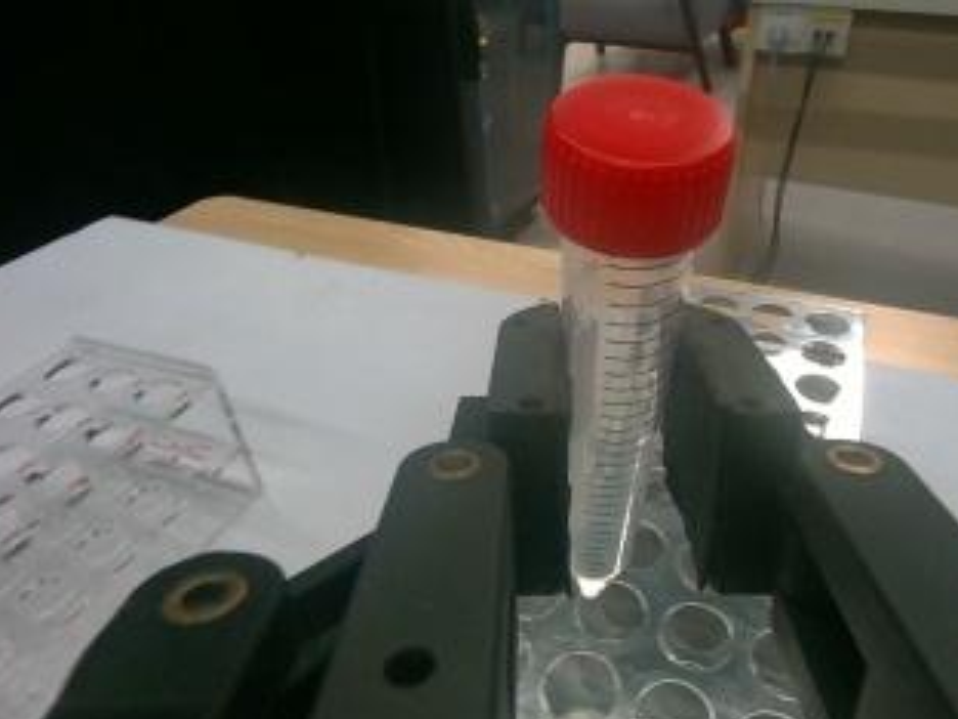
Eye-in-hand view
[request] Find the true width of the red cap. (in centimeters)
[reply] 2.0 cm
